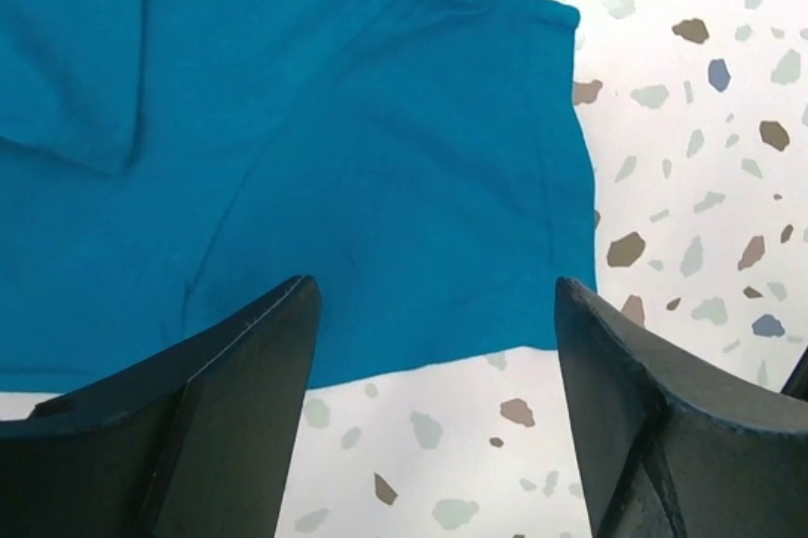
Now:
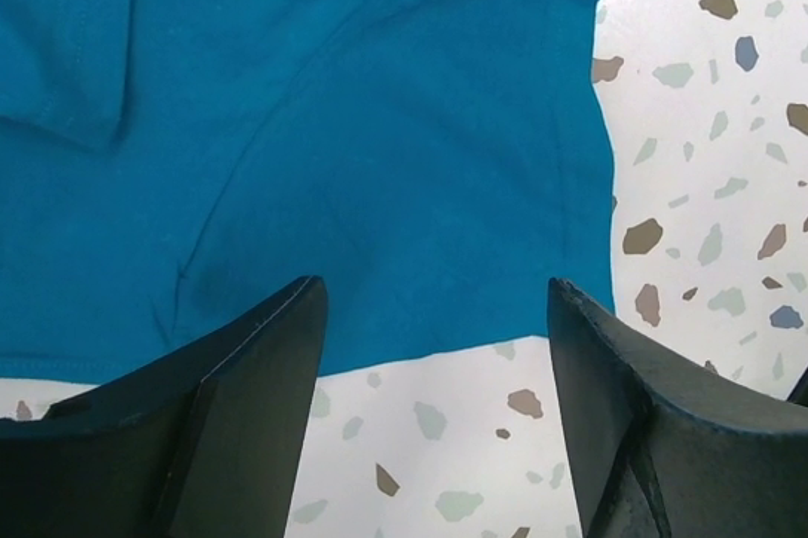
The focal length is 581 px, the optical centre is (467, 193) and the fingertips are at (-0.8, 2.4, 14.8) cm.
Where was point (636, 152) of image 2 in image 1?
[617, 169]
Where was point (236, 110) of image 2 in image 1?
[240, 136]
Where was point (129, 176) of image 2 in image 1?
[140, 198]
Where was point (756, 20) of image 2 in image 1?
[727, 43]
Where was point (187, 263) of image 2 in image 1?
[194, 280]
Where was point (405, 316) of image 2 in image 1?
[400, 329]
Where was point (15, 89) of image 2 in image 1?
[36, 120]
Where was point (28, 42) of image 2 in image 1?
[49, 77]
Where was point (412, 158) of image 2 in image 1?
[404, 178]
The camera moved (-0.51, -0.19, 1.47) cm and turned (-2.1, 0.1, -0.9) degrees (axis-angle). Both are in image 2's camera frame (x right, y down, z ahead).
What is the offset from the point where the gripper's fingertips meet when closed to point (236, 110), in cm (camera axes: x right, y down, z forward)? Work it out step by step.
Same point in image 1: (240, 136)
Lens distortion: small
Corrected for the turn = (240, 136) rotated by (2.1, -0.1, 0.9) degrees = (239, 111)
Shift in x = 239 - 236 = 3 px, too small to triangulate
Estimated depth: about 21.5 cm
Right of the camera = (x - centre x) * depth / focal length = (236 - 467) * 21.5 / 581 = -8.5 cm
Down from the camera = (y - centre y) * depth / focal length = (110 - 193) * 21.5 / 581 = -3.1 cm
Offset = (right, down, depth) - fingertips = (-8.5, -3.1, 21.5) - (-0.8, 2.4, 14.8) = (-7.7, -5.5, 6.7) cm
If I closed now, would that point be between the fingertips? no
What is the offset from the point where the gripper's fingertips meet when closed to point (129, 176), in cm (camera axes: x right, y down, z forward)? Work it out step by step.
Same point in image 1: (140, 198)
Lens distortion: small, but the point shifts too little to triangulate reliably
Estimated depth: about 21.0 cm
Right of the camera = (x - centre x) * depth / focal length = (129 - 467) * 21.0 / 581 = -12.2 cm
Down from the camera = (y - centre y) * depth / focal length = (176 - 193) * 21.0 / 581 = -0.6 cm
Offset = (right, down, depth) - fingertips = (-12.2, -0.6, 21.0) - (-0.8, 2.4, 14.8) = (-11.4, -3.0, 6.2) cm
If I closed now, would that point be between the fingertips? no
